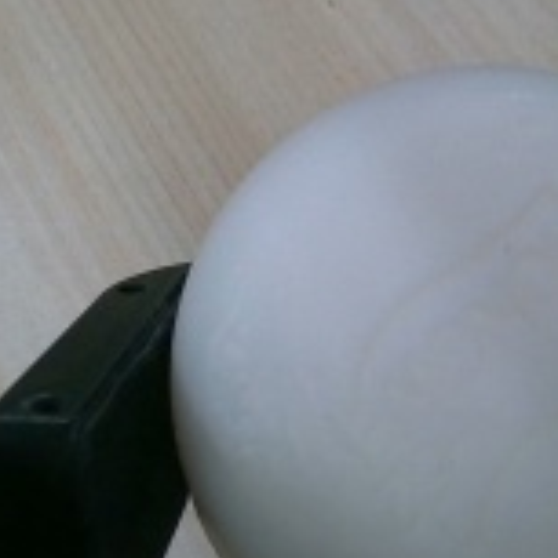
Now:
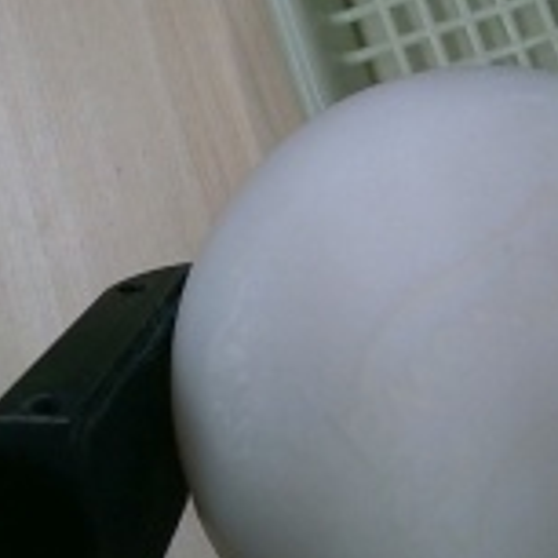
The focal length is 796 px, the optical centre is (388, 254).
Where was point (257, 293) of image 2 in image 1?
moved
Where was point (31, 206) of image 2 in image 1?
out of view
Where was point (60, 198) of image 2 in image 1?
out of view
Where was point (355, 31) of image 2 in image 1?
out of view
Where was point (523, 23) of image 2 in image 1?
out of view
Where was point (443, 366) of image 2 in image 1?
moved
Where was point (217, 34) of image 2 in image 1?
out of view
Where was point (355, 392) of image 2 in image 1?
moved
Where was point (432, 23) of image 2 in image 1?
out of view
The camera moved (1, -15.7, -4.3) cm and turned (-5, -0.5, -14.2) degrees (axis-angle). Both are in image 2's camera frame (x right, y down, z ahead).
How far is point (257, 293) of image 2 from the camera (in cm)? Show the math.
Match in image 1: it moved, so can't triangulate
Depth ≈ 7.3 cm
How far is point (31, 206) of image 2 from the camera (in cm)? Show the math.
Match in image 1: out of view, so can't triangulate
Depth ≈ 19.2 cm
